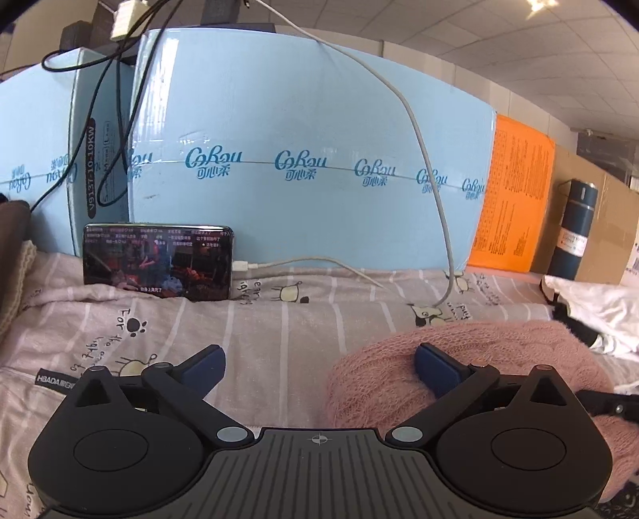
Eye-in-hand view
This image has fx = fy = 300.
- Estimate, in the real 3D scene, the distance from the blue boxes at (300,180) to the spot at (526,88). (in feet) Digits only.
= 16.8
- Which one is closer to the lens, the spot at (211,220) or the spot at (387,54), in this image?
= spot at (211,220)
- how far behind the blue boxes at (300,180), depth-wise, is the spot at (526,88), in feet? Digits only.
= 9.3
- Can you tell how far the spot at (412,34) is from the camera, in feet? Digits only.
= 8.8
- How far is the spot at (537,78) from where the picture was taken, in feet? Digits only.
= 8.6
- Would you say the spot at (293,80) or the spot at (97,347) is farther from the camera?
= spot at (293,80)
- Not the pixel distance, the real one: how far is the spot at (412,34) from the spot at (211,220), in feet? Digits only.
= 13.1
